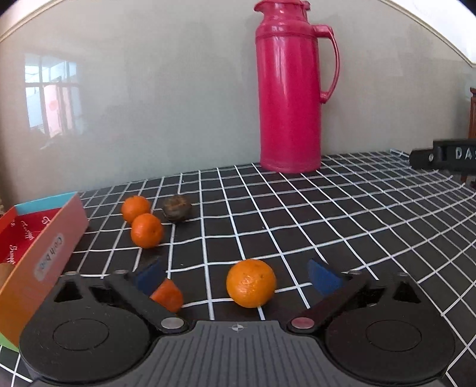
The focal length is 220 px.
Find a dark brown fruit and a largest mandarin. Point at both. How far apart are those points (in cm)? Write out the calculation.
Dark brown fruit: pixel (176, 209), depth ≈ 28.6 cm
Largest mandarin: pixel (251, 283), depth ≈ 15.6 cm
Difference across the image ≈ 10.5 cm
Depth difference = 28.6 - 15.6 = 13.0 cm
Distance = sqrt(difference across the image^2 + depth difference^2) = sqrt(10.5^2 + 13.0^2) = 16.7 cm
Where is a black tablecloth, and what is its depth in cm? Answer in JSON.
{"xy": [342, 208], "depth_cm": 30.1}
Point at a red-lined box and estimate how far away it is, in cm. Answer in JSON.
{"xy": [56, 238], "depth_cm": 19.9}
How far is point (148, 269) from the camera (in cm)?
11.0
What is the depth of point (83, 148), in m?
0.425
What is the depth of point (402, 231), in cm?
23.8
